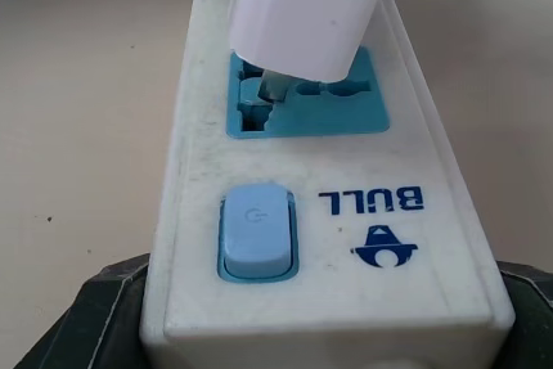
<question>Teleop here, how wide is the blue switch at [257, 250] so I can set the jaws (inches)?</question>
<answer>0.4</answer>
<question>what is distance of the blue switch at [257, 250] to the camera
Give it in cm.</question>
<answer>7.5</answer>
